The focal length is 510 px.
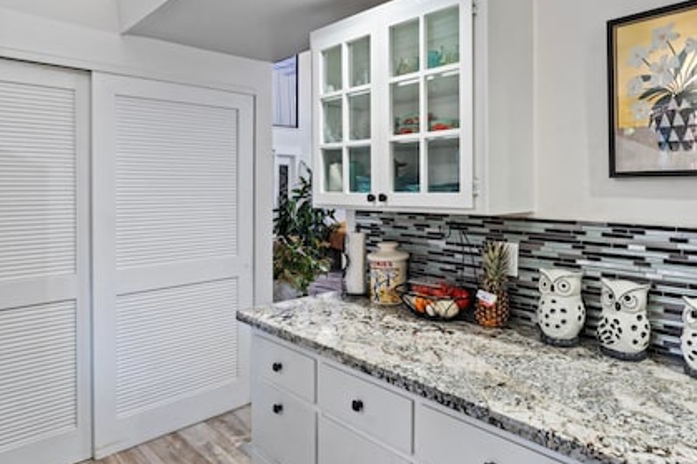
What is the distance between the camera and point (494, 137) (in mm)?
1616

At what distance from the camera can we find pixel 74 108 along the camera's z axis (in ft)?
8.52

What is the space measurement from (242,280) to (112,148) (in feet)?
3.45

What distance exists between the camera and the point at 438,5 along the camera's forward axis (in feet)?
5.47

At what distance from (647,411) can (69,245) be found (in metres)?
2.55

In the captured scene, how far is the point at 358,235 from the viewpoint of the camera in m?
2.43

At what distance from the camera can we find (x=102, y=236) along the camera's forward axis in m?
2.71

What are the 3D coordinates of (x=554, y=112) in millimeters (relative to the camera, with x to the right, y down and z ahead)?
(727, -421, 1707)

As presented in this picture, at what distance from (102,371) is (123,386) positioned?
149 mm

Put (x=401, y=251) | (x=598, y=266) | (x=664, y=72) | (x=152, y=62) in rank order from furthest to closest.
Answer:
1. (x=152, y=62)
2. (x=401, y=251)
3. (x=598, y=266)
4. (x=664, y=72)

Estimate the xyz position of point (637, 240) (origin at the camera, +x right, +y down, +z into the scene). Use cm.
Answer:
(91, 3, 154)

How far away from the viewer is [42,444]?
105 inches

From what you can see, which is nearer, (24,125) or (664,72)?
(664,72)

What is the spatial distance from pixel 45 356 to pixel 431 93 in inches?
86.9

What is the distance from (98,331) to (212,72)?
4.96ft

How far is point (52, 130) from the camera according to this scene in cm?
255

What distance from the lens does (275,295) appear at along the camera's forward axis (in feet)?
12.8

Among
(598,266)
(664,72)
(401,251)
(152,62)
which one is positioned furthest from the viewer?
(152,62)

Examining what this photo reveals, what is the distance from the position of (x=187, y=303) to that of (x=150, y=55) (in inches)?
54.1

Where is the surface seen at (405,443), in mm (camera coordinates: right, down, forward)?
(164, 581, 1472)

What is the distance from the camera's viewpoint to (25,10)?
2.37 m

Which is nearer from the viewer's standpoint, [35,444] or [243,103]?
[35,444]

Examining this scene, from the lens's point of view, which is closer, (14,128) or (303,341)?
(303,341)
